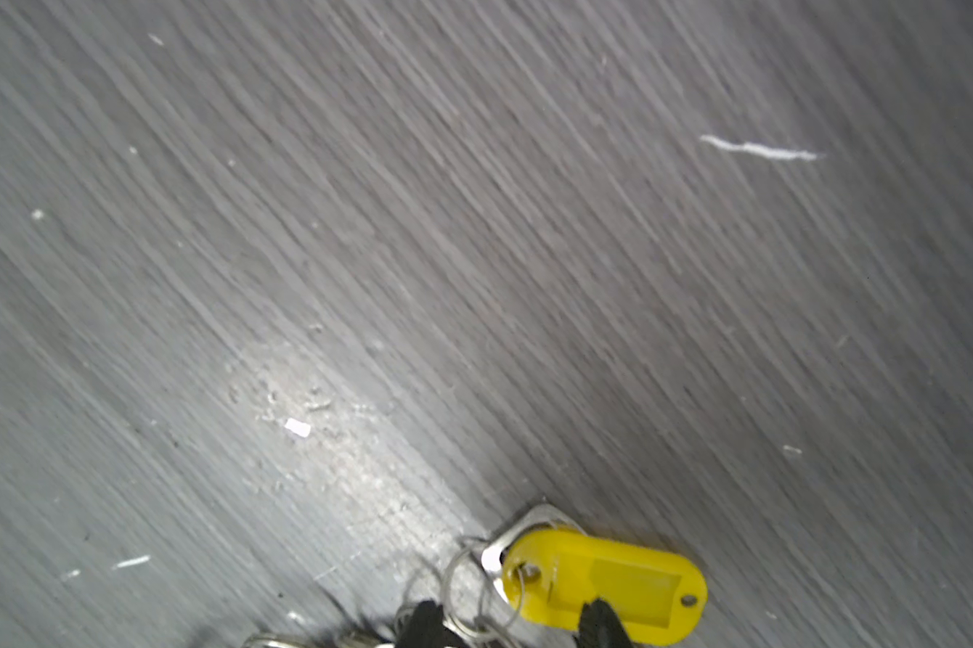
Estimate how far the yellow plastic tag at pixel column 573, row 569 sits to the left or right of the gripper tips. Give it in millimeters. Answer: right by 15
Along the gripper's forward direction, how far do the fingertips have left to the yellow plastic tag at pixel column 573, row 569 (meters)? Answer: 0.018
